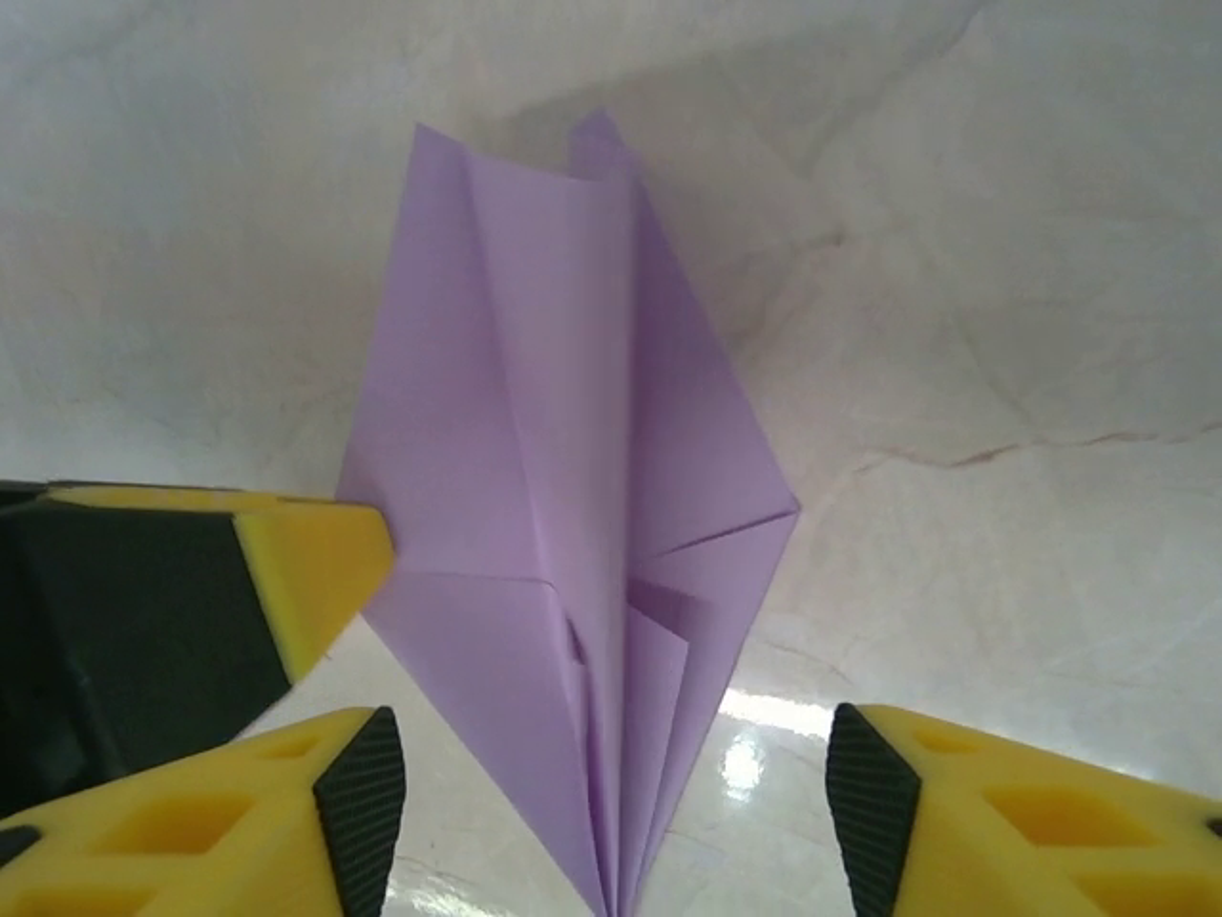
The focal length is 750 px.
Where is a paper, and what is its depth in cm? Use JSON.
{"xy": [558, 447], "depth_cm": 18.5}
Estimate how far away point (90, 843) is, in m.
0.062
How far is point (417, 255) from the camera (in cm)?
20.3
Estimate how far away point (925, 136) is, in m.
0.149
